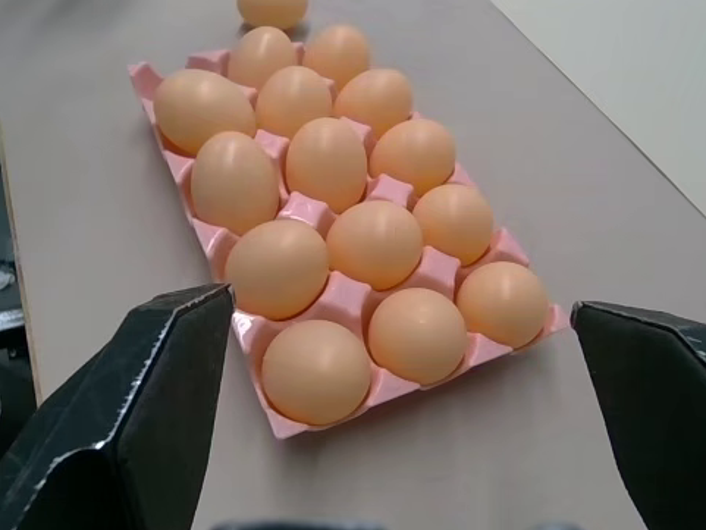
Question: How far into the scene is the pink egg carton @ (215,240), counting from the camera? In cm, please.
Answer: 24.5 cm.

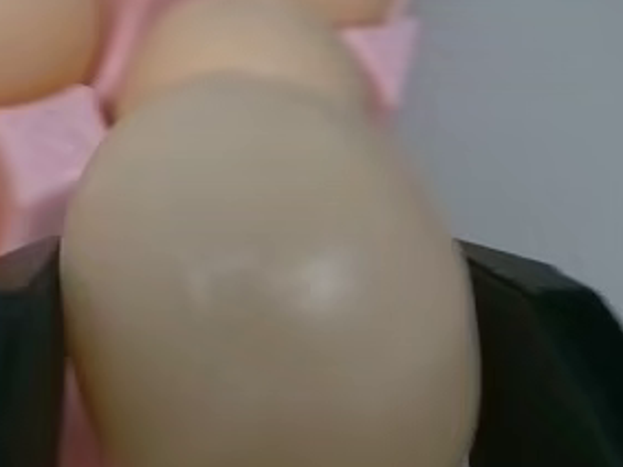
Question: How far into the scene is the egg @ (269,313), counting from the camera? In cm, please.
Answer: 7.8 cm.

